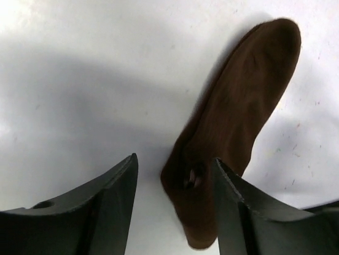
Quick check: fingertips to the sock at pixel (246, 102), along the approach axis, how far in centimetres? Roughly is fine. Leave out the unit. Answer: 7
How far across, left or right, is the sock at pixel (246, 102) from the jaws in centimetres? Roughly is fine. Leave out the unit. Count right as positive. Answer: 6
